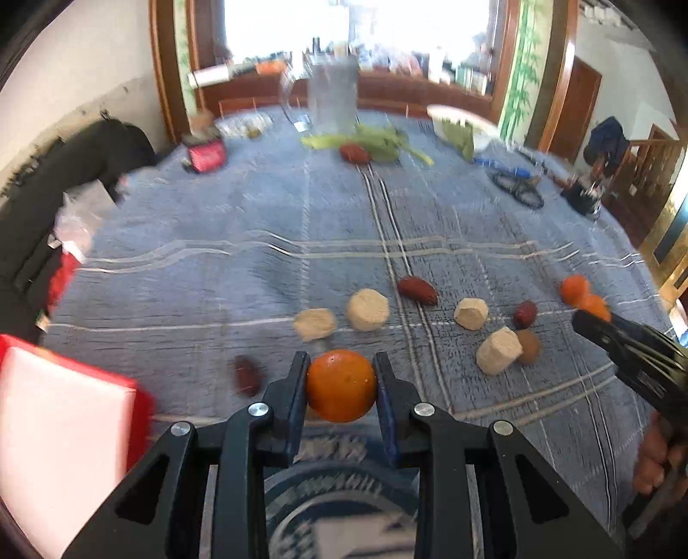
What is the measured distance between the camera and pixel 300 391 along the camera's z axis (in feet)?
0.296

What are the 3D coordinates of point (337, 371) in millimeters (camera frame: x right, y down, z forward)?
(-1, 31, 98)

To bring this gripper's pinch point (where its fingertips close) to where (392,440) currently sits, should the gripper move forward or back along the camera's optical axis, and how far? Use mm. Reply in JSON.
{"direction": "back", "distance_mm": 63}

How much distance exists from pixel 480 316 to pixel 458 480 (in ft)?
0.485

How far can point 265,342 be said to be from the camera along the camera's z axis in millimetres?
171

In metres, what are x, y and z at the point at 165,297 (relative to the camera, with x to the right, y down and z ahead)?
(-0.150, 0.006, 0.190)

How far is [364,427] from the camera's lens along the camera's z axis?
0.448 ft

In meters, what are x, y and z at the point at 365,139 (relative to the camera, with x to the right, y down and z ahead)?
(0.036, -0.228, 0.354)

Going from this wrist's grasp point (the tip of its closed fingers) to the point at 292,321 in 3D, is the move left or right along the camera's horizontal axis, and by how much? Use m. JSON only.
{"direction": "left", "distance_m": 0.034}

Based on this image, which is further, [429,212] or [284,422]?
[429,212]

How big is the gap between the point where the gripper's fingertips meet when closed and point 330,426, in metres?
0.044

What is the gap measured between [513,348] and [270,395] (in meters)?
0.151

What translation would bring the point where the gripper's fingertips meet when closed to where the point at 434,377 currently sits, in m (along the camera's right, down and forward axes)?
(0.061, 0.022, 0.029)

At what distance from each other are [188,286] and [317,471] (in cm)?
17.2

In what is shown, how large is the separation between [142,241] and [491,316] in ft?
1.165

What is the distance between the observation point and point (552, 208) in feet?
1.035

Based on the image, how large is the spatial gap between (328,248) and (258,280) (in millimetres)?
67

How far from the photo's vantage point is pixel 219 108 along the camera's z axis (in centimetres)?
86.1

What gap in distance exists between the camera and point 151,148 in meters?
0.881

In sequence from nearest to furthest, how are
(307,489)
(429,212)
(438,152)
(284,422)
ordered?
(284,422) → (307,489) → (429,212) → (438,152)

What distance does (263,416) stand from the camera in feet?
0.239

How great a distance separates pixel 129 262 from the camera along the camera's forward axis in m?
0.213

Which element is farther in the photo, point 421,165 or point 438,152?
point 438,152

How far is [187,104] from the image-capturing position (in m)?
0.959

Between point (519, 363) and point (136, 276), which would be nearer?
point (519, 363)

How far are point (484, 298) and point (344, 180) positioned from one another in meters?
0.209

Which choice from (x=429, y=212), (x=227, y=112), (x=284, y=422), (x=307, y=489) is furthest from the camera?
(x=227, y=112)
